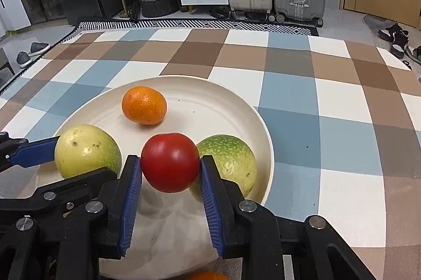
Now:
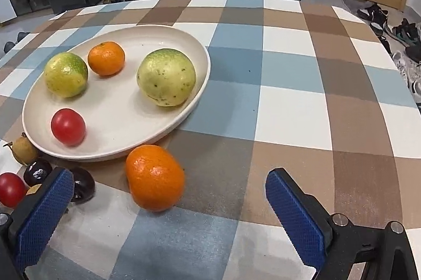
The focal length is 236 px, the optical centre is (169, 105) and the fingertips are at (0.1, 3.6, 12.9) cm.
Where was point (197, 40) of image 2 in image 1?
[252, 109]
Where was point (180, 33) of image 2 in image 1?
[229, 94]
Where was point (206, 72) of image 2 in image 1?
[270, 164]
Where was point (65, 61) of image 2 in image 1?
[85, 139]
